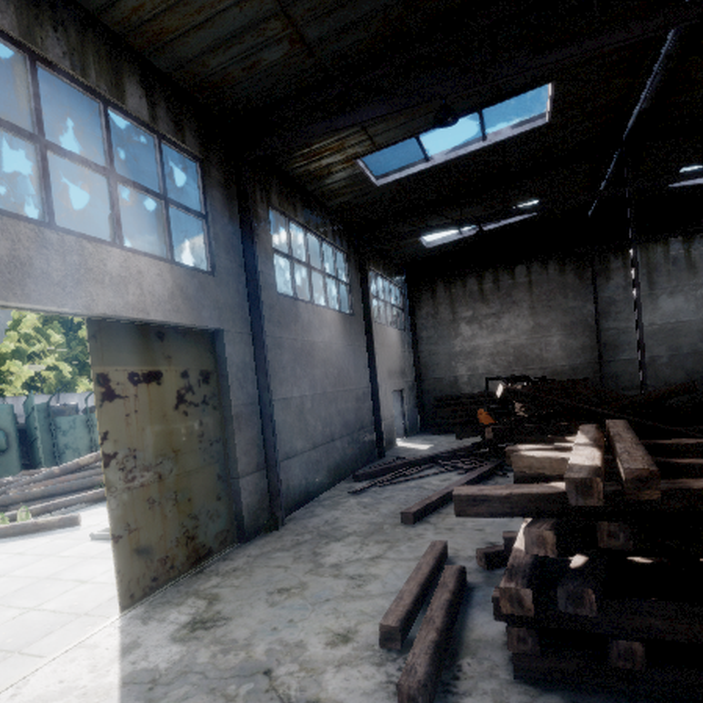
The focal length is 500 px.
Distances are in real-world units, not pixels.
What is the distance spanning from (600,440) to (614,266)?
19996mm

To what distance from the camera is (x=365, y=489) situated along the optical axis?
1236cm

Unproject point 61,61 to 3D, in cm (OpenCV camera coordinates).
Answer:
(-354, -348, 627)

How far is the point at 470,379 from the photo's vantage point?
24.4 m

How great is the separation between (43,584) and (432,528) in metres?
6.66

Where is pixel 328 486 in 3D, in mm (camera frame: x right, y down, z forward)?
(-625, 3529, 12635)

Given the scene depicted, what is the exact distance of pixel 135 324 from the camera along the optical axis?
23.2ft

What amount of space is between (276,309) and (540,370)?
1613 centimetres

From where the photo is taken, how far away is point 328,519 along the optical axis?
9.84 m

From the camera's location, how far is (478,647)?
4729mm

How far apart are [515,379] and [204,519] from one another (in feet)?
43.8

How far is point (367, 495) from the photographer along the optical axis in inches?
459

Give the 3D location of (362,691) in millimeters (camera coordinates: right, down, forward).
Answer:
(97, 2993, 4117)

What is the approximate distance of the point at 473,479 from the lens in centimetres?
1164

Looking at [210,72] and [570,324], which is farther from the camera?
[570,324]

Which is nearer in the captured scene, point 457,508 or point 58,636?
point 457,508

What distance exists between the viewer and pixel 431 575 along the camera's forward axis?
615cm

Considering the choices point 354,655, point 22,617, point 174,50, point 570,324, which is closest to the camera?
point 354,655

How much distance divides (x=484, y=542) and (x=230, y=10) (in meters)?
8.64

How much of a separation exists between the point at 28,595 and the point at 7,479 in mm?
8915

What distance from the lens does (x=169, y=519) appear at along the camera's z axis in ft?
23.4

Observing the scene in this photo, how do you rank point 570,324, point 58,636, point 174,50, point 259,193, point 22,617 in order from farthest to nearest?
1. point 570,324
2. point 259,193
3. point 174,50
4. point 22,617
5. point 58,636

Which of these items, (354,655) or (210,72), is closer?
(354,655)
